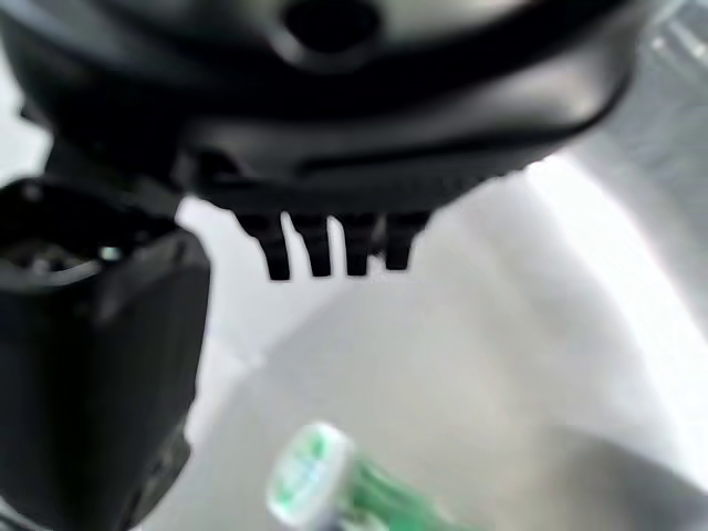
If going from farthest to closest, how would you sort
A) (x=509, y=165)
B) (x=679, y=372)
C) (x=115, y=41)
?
(x=679, y=372) → (x=509, y=165) → (x=115, y=41)

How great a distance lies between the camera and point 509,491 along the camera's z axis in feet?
0.553

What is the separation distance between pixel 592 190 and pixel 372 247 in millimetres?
201

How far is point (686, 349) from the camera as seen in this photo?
0.154 metres

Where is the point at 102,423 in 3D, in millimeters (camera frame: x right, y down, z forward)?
(-61, 36, 81)

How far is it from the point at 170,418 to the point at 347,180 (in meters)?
0.090

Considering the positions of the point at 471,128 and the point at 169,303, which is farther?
the point at 169,303

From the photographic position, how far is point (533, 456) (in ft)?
0.557

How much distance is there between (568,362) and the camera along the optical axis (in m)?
0.186

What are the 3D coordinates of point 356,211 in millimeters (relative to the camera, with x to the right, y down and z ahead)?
(1, -16, 84)

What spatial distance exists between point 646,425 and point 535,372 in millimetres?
56

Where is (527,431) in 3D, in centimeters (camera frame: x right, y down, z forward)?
(9.5, 8.5, 17.9)

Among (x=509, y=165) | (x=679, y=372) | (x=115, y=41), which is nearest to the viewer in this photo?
(x=115, y=41)

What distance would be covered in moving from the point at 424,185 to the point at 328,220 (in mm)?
83

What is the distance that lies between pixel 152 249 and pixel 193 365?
0.044 meters

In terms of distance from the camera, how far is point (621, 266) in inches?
7.84

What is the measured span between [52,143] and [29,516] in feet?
0.328

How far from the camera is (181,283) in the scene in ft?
0.287

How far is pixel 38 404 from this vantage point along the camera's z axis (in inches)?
2.82

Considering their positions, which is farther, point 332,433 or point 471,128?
point 332,433

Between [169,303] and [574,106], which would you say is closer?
[574,106]

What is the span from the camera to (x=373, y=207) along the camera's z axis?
82mm

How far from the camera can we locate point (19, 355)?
6.6 cm
